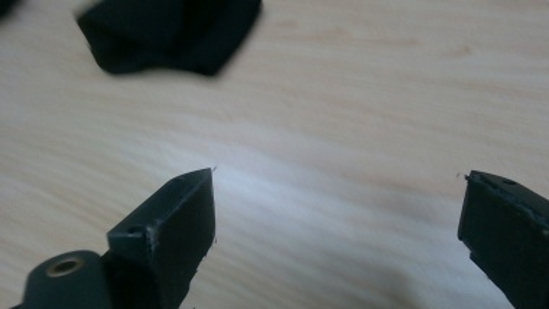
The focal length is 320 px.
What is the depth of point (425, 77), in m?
0.19
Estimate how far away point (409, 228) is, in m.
0.14
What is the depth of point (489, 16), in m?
0.22
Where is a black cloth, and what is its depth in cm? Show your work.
Pixel: (172, 33)
Endpoints: (87, 37), (243, 37)
Apparent size = 243 − 87 = 156 px
Real size ≈ 10.4 cm
Depth = focal length × real size / apparent size = 320 × 10.4 / 156 = 21.3 cm
